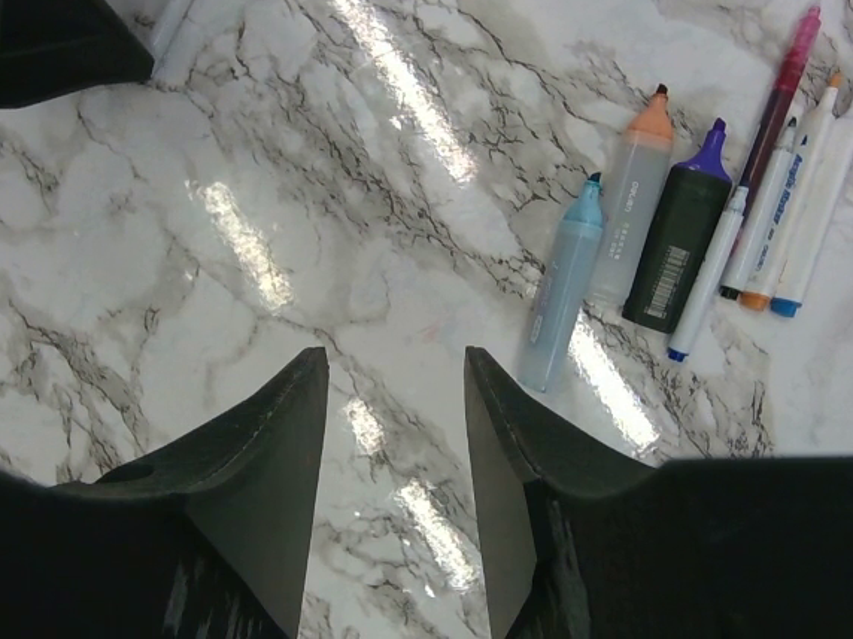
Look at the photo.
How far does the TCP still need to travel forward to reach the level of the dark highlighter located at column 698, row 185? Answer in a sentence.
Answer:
Only counting the approach direction, the dark highlighter located at column 698, row 185 is forward of the fingertip plane by 11.8 centimeters.
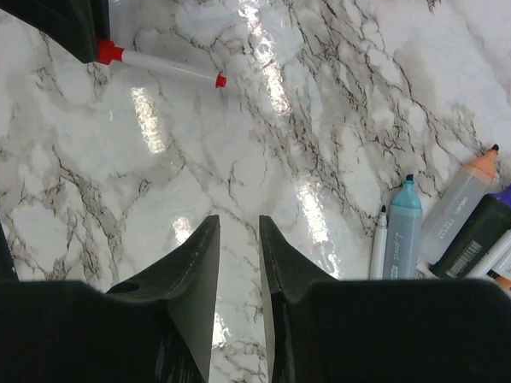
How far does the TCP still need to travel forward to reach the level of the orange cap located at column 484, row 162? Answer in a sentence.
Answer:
Only counting the approach direction, the orange cap located at column 484, row 162 is forward of the fingertip plane by 8.8 centimeters.
